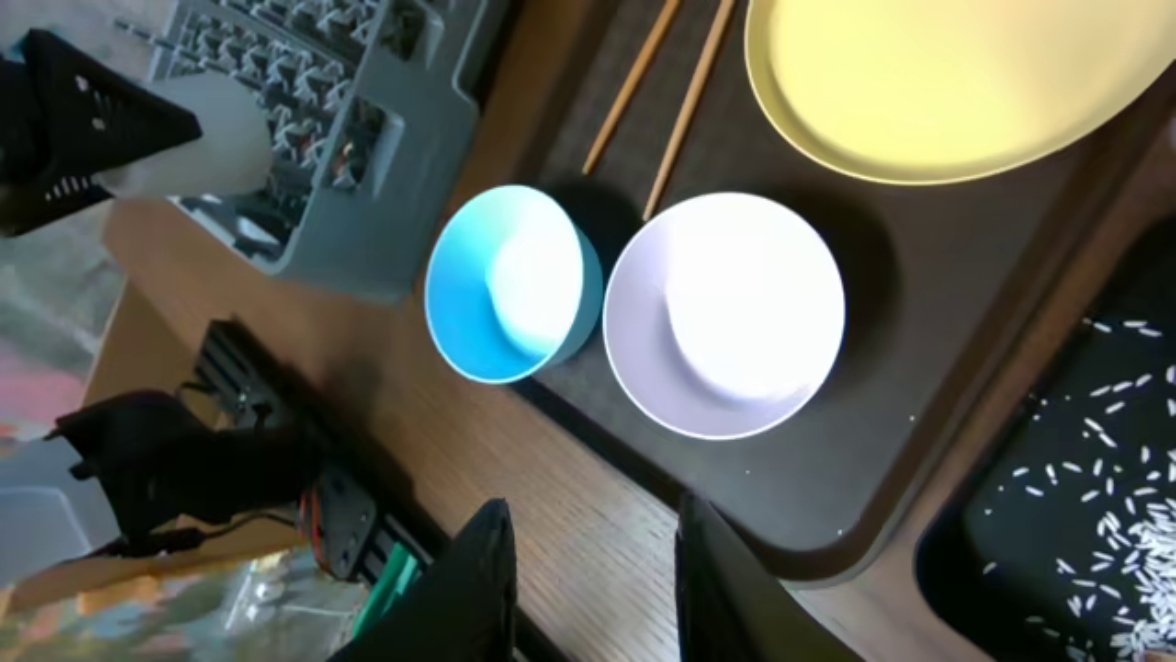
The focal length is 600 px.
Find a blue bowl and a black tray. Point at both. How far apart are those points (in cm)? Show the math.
Blue bowl: at (511, 278), depth: about 40.8 cm
Black tray: at (1015, 530), depth: about 25.5 cm
Gap across the image: about 26.5 cm
Depth gap = 40.8 - 25.5 = 15.3 cm
Straight-line distance = sqrt(gap across the image^2 + depth gap^2) = sqrt(26.5^2 + 15.3^2) = 30.6 cm
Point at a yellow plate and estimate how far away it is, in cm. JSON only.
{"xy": [921, 91], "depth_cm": 29.0}
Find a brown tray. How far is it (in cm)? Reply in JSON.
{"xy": [949, 251], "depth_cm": 27.8}
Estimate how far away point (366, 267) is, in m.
0.43
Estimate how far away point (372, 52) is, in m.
0.37
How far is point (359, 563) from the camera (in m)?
0.44
